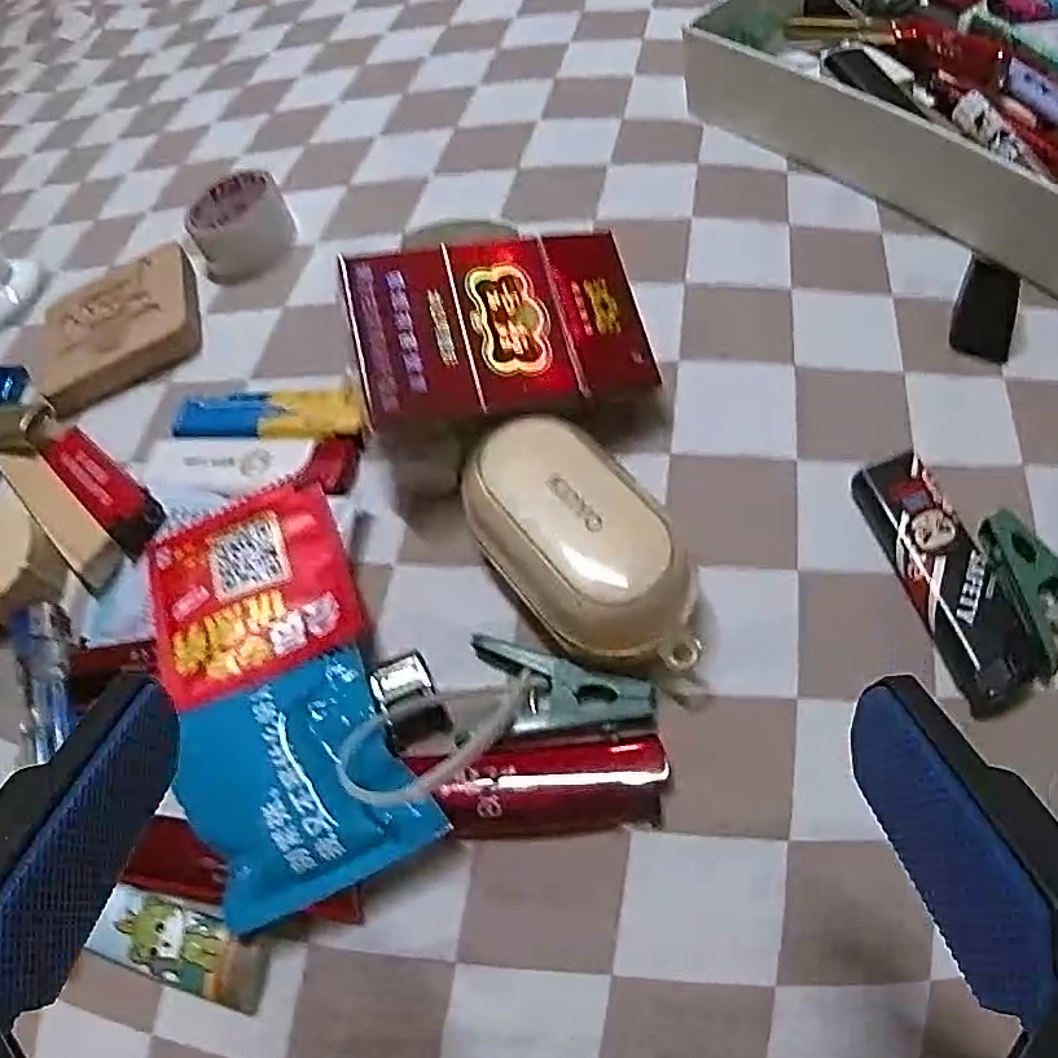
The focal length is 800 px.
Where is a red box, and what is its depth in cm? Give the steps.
Position in the image: (494, 325)
Endpoints: (355, 345), (636, 308)
Span in pixels = √((636 - 355)² + (345 - 308)²) = 283 px
True span ≈ 8.7 cm
Distance = focal length × true span / span in pixels = 800 × 8.7 / 283 = 24.6 cm
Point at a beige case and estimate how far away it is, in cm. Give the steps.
Position in the image: (558, 518)
Endpoints: (525, 605), (650, 499)
Span in pixels = √((650 - 525)² + (605 - 499)²) = 164 px
True span ≈ 4.2 cm
Distance = focal length × true span / span in pixels = 800 × 4.2 / 164 = 20.5 cm
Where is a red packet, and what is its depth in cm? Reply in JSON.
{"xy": [249, 588], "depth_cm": 22.1}
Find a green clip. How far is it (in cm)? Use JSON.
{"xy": [1032, 570], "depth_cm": 19.3}
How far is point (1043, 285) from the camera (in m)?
0.262
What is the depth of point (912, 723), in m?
0.091
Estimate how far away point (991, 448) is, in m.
0.229
